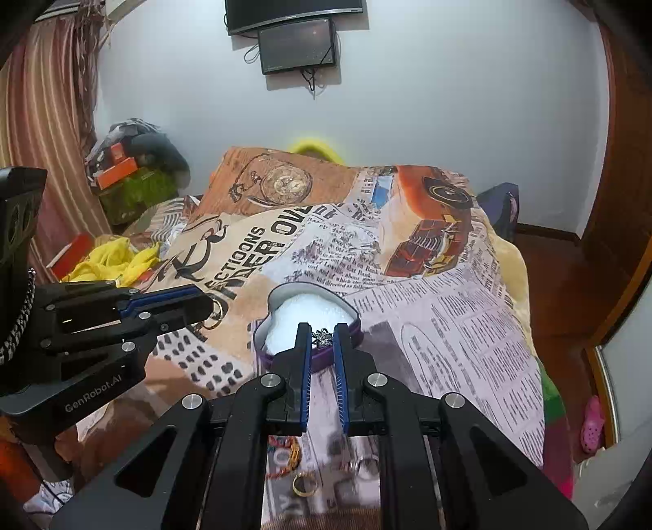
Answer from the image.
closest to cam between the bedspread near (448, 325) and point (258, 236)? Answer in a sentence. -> Measured from the camera, the closer of the bedspread near (448, 325) and point (258, 236) is the bedspread near (448, 325).
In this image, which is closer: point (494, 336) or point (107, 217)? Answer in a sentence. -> Of point (494, 336) and point (107, 217), the lower depth value goes to point (494, 336).
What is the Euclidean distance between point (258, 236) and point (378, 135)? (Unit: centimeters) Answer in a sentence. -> The actual distance between point (258, 236) and point (378, 135) is close to 114.4 centimeters.
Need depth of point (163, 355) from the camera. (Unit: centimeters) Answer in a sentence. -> Point (163, 355) lies at roughly 21.5 centimeters from the camera.
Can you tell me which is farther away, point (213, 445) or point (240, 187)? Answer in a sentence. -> In this photo, of point (213, 445) and point (240, 187), the more distant one is point (240, 187).
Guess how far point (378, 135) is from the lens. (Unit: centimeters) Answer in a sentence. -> The photo places point (378, 135) at a depth of 120.4 centimeters.
